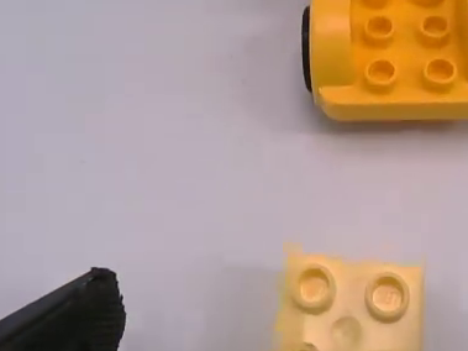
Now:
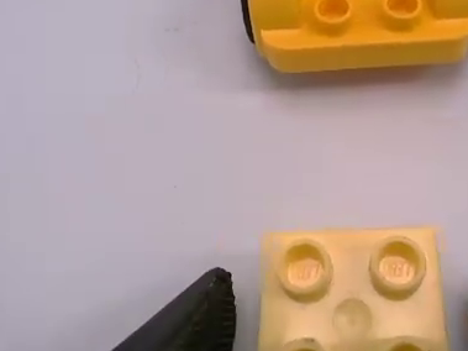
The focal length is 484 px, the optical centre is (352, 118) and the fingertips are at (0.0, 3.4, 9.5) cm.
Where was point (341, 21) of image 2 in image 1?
[387, 83]
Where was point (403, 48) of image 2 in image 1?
[439, 107]
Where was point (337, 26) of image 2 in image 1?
[384, 87]
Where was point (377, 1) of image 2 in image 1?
[418, 66]
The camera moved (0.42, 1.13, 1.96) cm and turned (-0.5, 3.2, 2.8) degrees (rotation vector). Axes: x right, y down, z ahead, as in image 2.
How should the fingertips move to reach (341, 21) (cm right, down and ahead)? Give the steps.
In image 1: (387, 83)
Lens distortion: small
Corrected for the turn = (387, 83) rotated by (0.5, -3.2, -2.8) degrees = (358, 78)
Disparity in y = 78 - 21 = 57 px
Pixels from centre = 78 - 118 = -40 px
Depth = (focal length × move down - pixels from centre × move ahead) / disparity = (484 × 1.13 - (-40) × 1.96) / 57 = (546.92 - (-78.4)) / 57 = 625.32 / 57 = 11.0 cm
Right of the camera = (x - centre x) × depth / focal length = (341 - 352) × 11.0 / 484 = -0.2 cm
Down from the camera = (y - centre y) × depth / focal length = (21 - 118) × 11.0 / 484 = -2.2 cm
Offset = (right, down, depth) - fingertips = (-0.2, -2.2, 11.0) - (0.0, 3.4, 9.5) = (-0.2, -5.6, 1.5) cm
Is that point where the fingertips would close? no
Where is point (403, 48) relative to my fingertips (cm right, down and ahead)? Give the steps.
In image 1: (439, 107)
Lens distortion: small
Corrected for the turn = (439, 107) rotated by (0.5, -3.2, -2.8) degrees = (411, 99)
Disparity in y = 99 - 48 = 51 px
Pixels from centre = 99 - 118 = -19 px
Depth = (focal length × move down - pixels from centre × move ahead) / disparity = (484 × 1.13 - (-19) × 1.96) / 51 = (546.92 - (-37.24)) / 51 = 584.16 / 51 = 11.5 cm
Right of the camera = (x - centre x) × depth / focal length = (403 - 352) × 11.5 / 484 = 1.2 cm
Down from the camera = (y - centre y) × depth / focal length = (48 - 118) × 11.5 / 484 = -1.7 cm
Offset = (right, down, depth) - fingertips = (1.2, -1.7, 11.5) - (0.0, 3.4, 9.5) = (1.2, -5.1, 2.0) cm
Is that point where the fingertips would close? no
